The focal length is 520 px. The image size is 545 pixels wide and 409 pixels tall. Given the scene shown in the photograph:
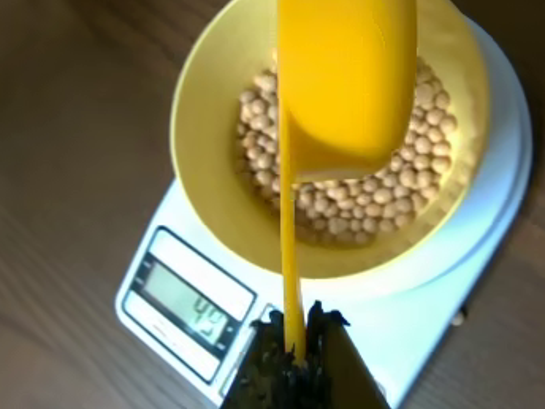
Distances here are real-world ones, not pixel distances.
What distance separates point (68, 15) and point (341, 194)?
0.804 feet

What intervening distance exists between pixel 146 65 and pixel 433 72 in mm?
184

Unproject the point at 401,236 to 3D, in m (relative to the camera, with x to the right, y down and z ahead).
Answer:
(0.047, 0.012, 0.188)

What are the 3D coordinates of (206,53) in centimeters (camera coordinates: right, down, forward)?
(-2.7, -6.1, 20.6)

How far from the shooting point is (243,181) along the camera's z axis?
0.223 m

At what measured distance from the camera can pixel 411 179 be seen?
0.667 feet

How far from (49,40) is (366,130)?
30.9cm

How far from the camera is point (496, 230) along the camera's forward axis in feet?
0.697

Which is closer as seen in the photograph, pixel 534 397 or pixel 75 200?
pixel 534 397

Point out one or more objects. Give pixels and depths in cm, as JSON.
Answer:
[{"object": "bowl", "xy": [219, 167], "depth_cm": 21.8}, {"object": "bright yellow scoop", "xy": [347, 46], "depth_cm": 10.8}]

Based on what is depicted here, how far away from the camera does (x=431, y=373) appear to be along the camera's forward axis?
0.239 meters

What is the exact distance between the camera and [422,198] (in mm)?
203

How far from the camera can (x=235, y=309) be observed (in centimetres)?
25.7

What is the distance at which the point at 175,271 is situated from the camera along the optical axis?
0.893ft

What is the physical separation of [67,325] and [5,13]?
0.227 m

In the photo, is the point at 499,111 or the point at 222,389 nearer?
the point at 499,111

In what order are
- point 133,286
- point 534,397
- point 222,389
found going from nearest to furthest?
point 534,397 → point 222,389 → point 133,286

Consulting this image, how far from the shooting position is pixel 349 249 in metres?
0.207
